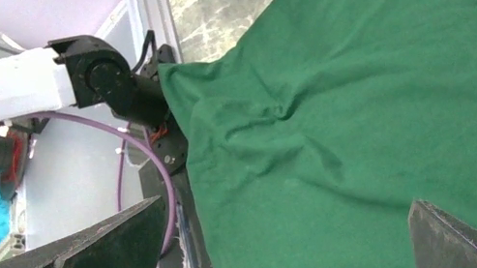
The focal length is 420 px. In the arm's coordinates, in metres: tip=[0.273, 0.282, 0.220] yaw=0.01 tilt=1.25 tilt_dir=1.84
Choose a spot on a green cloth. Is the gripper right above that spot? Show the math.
Green cloth: at (462, 71)
Going straight down, the gripper lands at: (465, 247)
Gap right in the image ≈ 0.014 m
Gap up in the image ≈ 0.137 m
Image right, in the arm's axes = (cos(yaw), sin(yaw)) = (cos(0.01), sin(0.01)) = (1.000, 0.010)
Image up, in the arm's axes = (-sin(yaw), cos(yaw)) = (-0.010, 1.000)
Move = gap right × image right + gap up × image up = 0.014 × (1.000, 0.010) + 0.137 × (-0.010, 1.000) = (0.013, 0.137) m
Goal = tip + move = (0.273, 0.282) + (0.013, 0.137) = (0.286, 0.419) m
Distance to move = √(0.013² + 0.137²) = 0.138 m
Lined up (within 0.02 m)? 0.138 ≥ 0.02, so no
